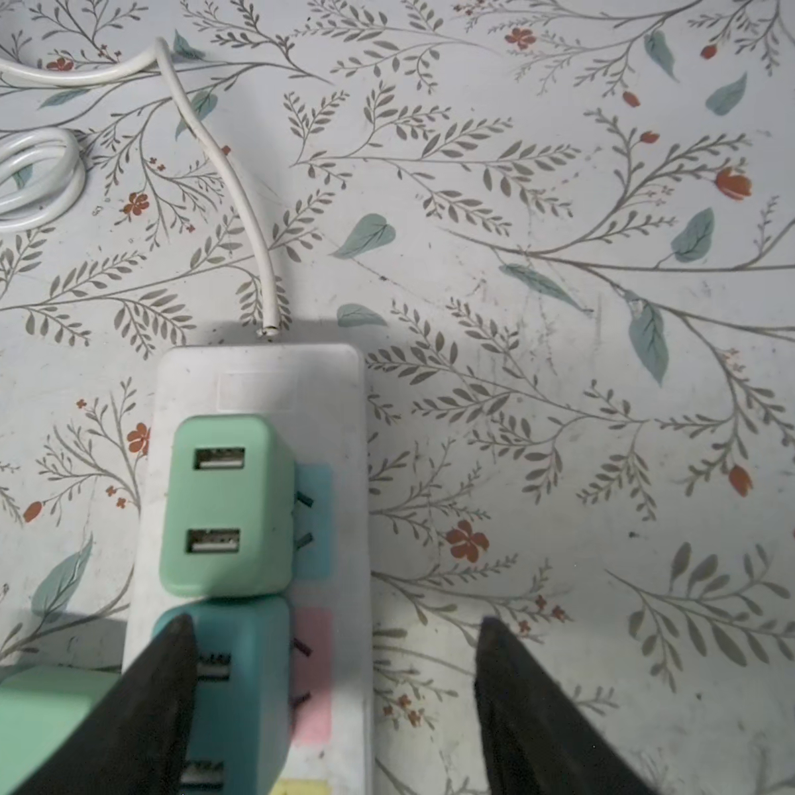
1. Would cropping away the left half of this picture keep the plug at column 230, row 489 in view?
no
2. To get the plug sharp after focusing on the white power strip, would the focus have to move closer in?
yes
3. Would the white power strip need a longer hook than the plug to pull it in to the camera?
yes
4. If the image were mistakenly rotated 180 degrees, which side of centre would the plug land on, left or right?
right
